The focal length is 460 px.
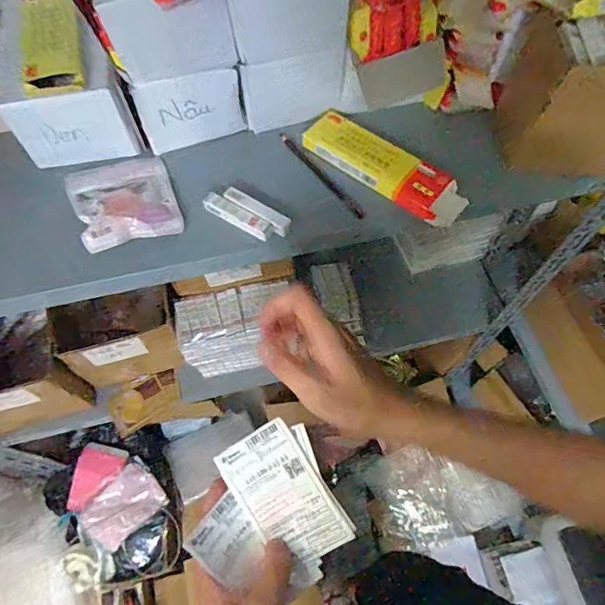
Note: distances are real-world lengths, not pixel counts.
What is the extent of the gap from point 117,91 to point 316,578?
0.56 meters

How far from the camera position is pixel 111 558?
1.19m

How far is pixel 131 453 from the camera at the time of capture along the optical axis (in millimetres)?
1256

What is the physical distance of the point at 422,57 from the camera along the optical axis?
2.105 feet

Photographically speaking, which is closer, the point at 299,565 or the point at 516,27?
the point at 299,565

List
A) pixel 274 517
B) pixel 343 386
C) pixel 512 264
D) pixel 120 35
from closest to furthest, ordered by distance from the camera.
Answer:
pixel 343 386
pixel 274 517
pixel 120 35
pixel 512 264

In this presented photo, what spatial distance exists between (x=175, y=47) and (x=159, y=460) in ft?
3.58

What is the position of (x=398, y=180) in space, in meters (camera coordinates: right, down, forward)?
(0.124, -0.159, 0.593)

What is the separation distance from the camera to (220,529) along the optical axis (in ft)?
1.33

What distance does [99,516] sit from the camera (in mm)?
1203

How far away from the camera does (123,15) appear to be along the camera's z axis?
475 mm

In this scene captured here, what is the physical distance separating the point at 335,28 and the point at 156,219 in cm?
31.9

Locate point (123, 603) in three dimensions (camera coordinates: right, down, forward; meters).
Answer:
(-0.476, 0.800, 1.217)

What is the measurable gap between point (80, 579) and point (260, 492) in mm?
1041

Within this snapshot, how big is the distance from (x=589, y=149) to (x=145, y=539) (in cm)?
131.2

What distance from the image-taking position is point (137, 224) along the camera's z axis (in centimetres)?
55.5

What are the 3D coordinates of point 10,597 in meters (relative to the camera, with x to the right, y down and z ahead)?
(-0.816, 0.824, 1.280)

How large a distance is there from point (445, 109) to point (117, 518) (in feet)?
4.00

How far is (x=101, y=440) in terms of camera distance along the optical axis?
127.3cm

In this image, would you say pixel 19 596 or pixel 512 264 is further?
pixel 19 596

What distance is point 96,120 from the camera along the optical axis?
0.57 m

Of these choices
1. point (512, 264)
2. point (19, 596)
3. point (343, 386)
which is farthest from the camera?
point (19, 596)

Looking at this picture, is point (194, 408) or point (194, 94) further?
point (194, 408)
